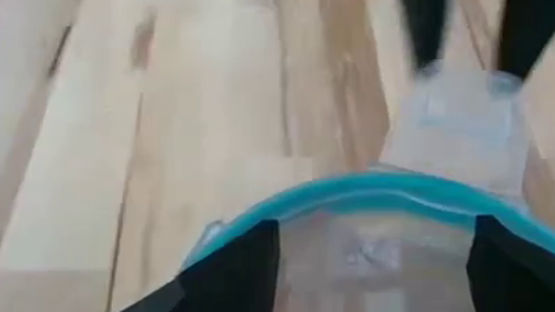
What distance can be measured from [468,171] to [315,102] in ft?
0.259

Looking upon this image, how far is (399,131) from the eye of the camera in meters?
0.209

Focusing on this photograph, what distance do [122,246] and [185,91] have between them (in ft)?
0.246

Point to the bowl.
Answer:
(362, 214)

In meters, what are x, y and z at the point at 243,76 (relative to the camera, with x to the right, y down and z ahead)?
(-0.015, -0.038, 0.219)

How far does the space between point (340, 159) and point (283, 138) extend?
1.06 inches

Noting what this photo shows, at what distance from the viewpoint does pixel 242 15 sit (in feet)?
0.782

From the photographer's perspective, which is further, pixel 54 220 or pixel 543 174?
pixel 543 174

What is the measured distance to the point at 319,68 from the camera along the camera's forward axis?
0.225 m

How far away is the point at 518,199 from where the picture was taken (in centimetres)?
19.5

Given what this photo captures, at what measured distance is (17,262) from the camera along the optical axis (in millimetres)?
169

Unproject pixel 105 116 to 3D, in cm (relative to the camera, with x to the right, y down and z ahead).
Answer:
(-7.2, -1.7, 20.2)

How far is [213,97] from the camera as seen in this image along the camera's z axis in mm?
211

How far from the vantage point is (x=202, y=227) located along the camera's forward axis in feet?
0.592

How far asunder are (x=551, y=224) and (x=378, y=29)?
0.434 ft

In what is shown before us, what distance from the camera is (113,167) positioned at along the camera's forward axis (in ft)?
0.625

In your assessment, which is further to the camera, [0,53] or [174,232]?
[0,53]

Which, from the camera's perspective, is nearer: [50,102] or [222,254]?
[222,254]
